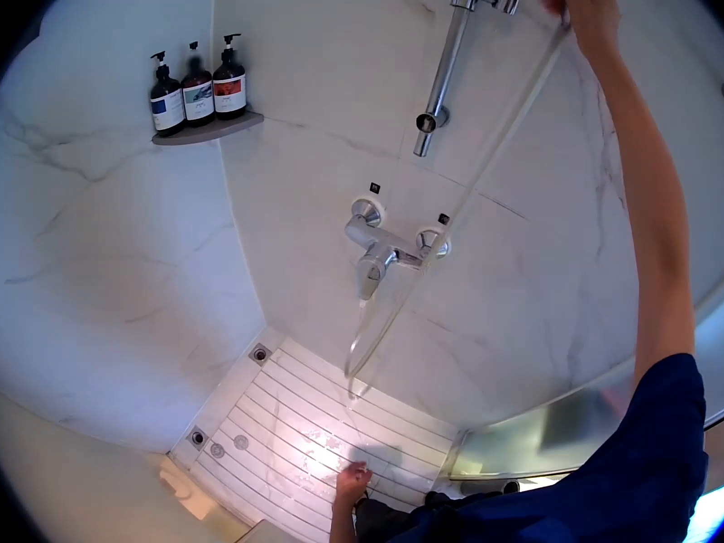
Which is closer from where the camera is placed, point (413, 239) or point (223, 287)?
point (413, 239)

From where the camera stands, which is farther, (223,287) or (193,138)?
(223,287)

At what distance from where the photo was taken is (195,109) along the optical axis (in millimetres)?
433

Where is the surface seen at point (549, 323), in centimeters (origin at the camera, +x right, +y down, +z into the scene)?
(41.9, 11.7, 50.9)

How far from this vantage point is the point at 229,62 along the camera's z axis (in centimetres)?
40.3

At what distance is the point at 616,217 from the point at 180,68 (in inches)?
34.51

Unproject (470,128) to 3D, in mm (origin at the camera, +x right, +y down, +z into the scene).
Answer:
(152, -205, 333)

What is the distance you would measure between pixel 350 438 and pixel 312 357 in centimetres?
46.8

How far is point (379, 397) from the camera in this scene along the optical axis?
1289mm

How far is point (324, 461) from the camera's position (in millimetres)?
1092

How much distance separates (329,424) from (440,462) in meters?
0.58

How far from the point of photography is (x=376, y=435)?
3.778 ft

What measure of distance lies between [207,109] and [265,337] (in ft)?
4.04

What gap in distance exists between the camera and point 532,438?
28.32 inches

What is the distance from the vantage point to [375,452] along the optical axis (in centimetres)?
109.0

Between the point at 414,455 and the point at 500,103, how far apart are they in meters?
1.36

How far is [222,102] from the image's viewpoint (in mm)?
452

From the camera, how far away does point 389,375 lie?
3.782 ft

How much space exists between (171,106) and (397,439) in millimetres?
1481

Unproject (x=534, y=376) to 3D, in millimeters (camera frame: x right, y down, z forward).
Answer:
(498, 305, 647)
